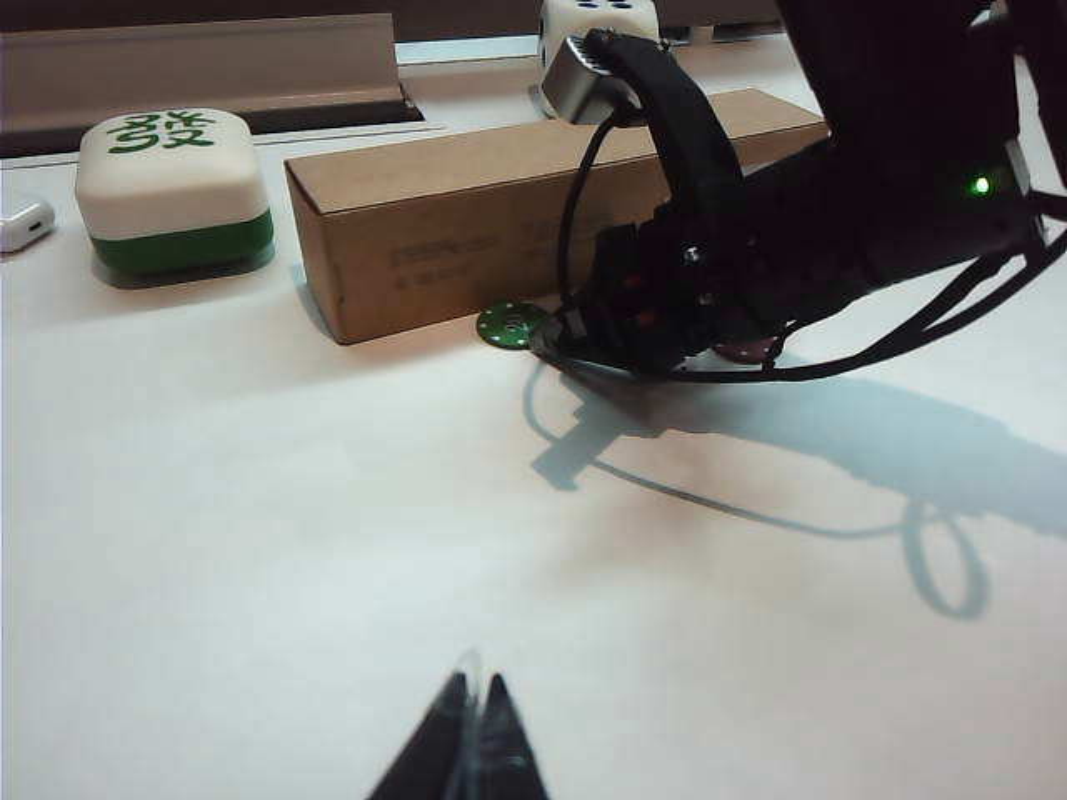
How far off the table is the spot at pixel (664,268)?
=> around 0.074 m
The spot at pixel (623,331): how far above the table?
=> around 0.046 m
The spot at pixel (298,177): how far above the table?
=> around 0.065 m
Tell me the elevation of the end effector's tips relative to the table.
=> around 0.126 m
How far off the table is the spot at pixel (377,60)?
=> around 0.021 m
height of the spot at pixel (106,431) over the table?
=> around 0.000 m
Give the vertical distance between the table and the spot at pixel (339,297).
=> around 0.026 m
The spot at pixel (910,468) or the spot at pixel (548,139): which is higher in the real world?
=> the spot at pixel (548,139)
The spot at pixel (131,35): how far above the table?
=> around 0.050 m
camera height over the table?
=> around 0.216 m
